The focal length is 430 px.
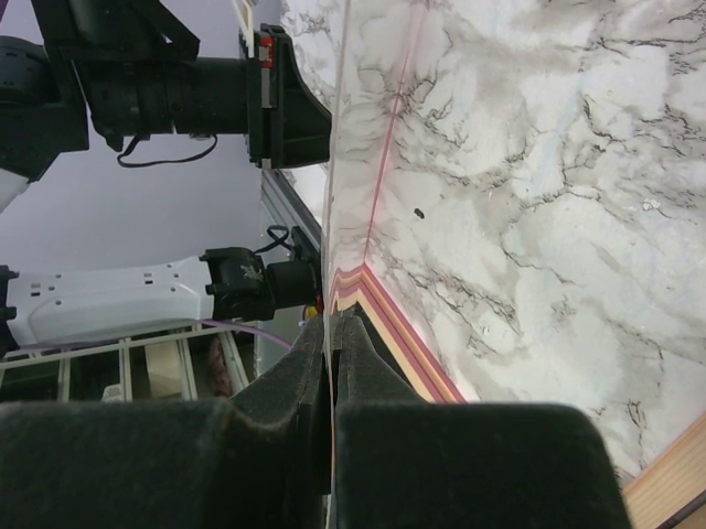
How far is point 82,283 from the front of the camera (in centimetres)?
45.0

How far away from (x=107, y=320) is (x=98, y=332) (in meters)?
0.019

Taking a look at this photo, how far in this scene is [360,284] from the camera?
0.459 meters

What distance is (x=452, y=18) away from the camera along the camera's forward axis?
29.2cm

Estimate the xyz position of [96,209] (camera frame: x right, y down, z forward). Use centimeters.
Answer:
(-43.0, -9.4, 71.2)

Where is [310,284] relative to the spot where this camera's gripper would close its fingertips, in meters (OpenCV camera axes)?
(-0.054, 0.004, 0.424)

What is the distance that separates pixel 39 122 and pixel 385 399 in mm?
314

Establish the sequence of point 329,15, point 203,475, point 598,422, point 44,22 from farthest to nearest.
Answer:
point 329,15 > point 44,22 > point 598,422 > point 203,475

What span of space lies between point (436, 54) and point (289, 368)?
291 mm

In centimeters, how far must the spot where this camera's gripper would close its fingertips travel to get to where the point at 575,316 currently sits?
15.5

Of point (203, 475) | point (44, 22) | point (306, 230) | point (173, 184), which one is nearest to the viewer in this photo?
point (203, 475)

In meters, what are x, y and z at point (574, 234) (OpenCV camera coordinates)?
(0.117, -0.018, 0.231)

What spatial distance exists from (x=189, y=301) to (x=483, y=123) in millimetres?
367

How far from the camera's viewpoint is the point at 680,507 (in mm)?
199

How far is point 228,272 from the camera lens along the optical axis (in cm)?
51.5

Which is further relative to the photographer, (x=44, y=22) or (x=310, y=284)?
(x=310, y=284)

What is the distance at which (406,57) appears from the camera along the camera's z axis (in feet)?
1.135

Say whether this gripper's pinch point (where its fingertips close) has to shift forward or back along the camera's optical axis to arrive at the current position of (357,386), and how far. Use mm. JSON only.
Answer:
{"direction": "back", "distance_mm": 65}

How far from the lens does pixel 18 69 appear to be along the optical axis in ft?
0.892

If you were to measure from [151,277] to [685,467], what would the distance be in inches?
18.88

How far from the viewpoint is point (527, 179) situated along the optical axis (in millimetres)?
254

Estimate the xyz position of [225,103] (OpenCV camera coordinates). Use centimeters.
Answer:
(-9.7, -12.1, 31.9)

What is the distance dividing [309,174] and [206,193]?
0.280 metres

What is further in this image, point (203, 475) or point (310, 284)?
point (310, 284)

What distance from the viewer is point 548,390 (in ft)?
0.856

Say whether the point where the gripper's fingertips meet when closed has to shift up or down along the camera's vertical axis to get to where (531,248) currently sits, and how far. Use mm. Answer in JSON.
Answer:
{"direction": "up", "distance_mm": 31}

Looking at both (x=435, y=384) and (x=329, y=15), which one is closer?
(x=435, y=384)
